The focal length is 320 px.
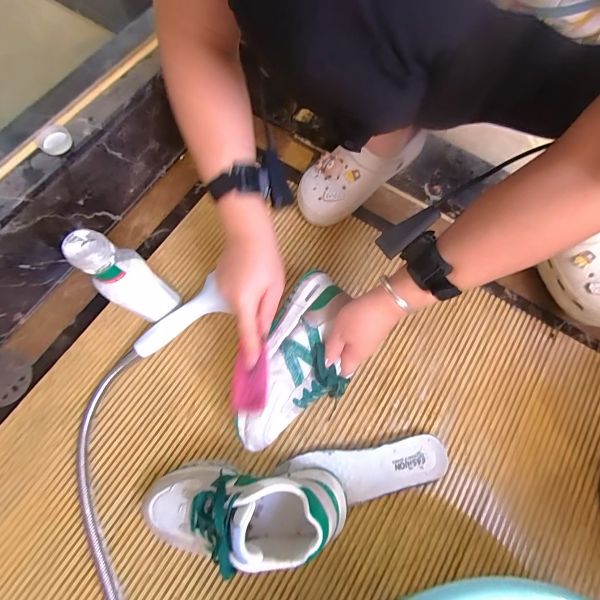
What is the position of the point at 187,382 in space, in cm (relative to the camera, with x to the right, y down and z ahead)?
(-16.6, 12.1, 47.3)

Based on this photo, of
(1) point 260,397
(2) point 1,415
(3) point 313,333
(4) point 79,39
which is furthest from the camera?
(4) point 79,39

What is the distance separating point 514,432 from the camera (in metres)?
0.464

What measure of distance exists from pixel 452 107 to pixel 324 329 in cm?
33.3

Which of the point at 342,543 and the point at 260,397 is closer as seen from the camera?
the point at 260,397

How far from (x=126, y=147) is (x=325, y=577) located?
665mm

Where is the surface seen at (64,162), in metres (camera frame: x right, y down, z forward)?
(-0.315, -0.185, 0.430)

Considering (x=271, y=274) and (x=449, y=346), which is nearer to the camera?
(x=271, y=274)

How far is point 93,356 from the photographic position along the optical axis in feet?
1.578

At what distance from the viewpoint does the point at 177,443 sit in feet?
1.466

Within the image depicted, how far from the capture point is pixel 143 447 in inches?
17.51

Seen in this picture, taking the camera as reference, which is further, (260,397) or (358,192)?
(358,192)

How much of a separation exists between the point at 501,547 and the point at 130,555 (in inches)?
18.61

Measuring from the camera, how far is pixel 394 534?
0.419 m

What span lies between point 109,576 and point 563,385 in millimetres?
669

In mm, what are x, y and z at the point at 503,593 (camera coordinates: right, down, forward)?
(177, 255, 279)

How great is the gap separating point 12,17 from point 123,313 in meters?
0.886

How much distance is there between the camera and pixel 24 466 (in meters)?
0.430

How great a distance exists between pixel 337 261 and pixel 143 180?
370 millimetres

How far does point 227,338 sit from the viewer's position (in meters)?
0.495

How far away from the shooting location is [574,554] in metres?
0.414

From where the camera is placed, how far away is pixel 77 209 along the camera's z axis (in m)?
0.484

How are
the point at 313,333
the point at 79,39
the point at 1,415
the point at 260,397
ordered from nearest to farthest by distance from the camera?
the point at 260,397, the point at 313,333, the point at 1,415, the point at 79,39
